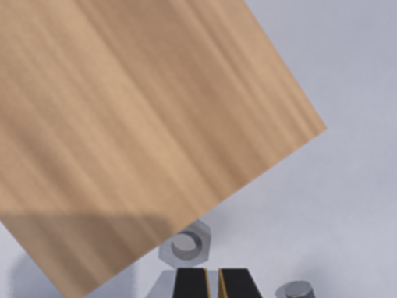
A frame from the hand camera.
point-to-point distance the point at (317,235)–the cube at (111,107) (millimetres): 102
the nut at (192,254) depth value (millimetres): 145
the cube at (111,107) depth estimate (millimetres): 78
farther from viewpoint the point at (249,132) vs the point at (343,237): point at (343,237)
